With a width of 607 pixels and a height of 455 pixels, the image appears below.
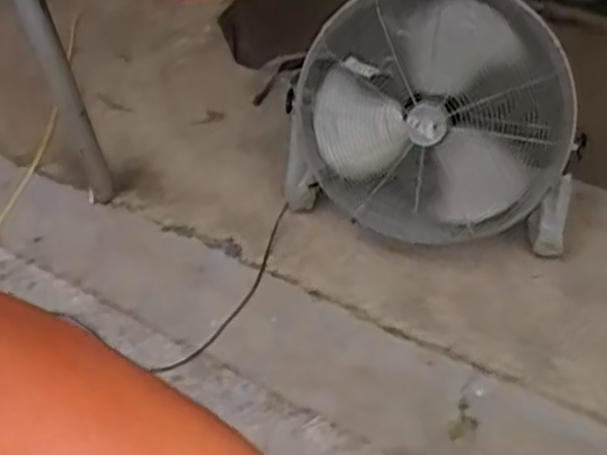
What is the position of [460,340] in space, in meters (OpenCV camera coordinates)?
(0.338, 0.243, 1.686)

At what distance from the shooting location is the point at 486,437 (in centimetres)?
149.5

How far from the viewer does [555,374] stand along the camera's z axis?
1.52m

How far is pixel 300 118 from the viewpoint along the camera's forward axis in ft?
5.43

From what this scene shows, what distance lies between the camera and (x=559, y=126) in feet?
5.13

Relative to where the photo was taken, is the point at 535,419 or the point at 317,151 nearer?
the point at 535,419

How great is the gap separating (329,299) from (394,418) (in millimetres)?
302

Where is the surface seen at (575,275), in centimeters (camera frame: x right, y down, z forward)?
(60.0, 10.5, 172.2)

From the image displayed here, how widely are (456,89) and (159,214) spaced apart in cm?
72.4

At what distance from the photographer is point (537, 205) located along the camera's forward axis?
163.3 centimetres

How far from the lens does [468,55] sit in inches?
60.72

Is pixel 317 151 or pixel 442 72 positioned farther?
pixel 317 151

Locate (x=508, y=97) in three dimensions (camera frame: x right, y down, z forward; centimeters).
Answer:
(40.9, -26.0, 155.2)

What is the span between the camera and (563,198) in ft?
5.37

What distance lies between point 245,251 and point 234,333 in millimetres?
187

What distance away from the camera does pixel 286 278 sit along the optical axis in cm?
171.6

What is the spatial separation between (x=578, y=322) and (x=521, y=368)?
214mm

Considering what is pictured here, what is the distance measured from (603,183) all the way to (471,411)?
625 mm

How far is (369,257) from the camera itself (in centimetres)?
173.1

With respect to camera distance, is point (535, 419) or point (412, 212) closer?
point (535, 419)

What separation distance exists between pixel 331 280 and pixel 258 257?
171 mm
